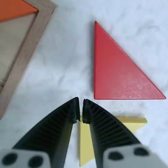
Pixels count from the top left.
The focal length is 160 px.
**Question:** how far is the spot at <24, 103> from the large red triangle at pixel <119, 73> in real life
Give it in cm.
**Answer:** 9.8cm.

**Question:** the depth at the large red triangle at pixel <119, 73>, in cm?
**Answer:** 13.4cm.

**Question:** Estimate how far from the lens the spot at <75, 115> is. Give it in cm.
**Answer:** 11.8cm.

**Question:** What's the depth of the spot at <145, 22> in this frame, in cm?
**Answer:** 12.6cm.

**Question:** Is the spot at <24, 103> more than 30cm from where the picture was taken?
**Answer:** No.

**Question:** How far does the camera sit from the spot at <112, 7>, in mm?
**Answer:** 123mm.

